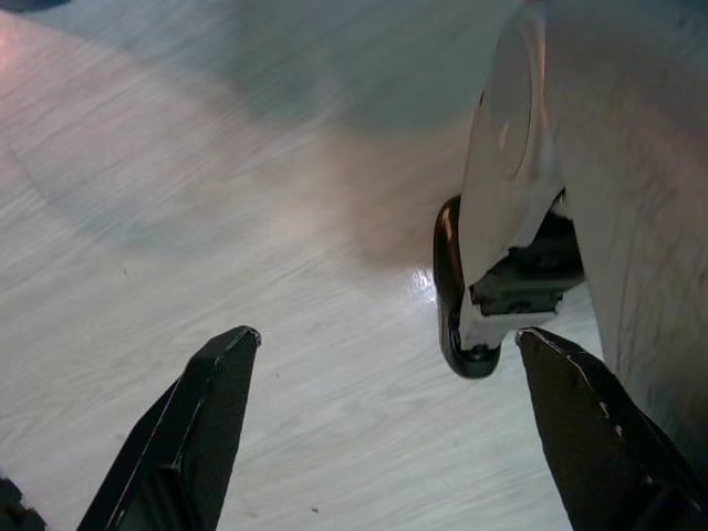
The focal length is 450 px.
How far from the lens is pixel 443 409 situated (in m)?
0.532

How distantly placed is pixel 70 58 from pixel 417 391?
49.9cm

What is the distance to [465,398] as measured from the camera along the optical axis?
52.9cm

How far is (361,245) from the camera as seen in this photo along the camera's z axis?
48.0 centimetres

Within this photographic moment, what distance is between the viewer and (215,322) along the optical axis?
19.83 inches

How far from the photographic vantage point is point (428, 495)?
1.855 ft

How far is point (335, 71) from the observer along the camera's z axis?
0.438m

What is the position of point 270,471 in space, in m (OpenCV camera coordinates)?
(-0.109, 0.260, 0.562)

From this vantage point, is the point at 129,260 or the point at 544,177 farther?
the point at 129,260

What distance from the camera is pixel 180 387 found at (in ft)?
0.264

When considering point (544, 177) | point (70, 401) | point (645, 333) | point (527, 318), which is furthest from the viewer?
point (70, 401)

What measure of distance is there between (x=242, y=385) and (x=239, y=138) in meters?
0.389

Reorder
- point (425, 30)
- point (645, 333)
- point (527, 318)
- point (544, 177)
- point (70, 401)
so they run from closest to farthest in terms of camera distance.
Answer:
point (645, 333) → point (544, 177) → point (527, 318) → point (425, 30) → point (70, 401)

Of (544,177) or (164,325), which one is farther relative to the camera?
(164,325)

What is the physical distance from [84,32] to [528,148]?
0.449 m

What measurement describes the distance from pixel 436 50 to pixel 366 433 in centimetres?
42.8

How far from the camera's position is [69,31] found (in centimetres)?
43.0

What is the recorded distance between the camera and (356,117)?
0.444m

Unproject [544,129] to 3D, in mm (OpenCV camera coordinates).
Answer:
(69, -49, 166)

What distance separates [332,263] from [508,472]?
33.7 cm

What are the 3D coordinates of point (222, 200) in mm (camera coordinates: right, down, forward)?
(-139, -65, 466)

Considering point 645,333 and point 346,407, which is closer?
point 645,333

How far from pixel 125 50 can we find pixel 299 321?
1.053ft
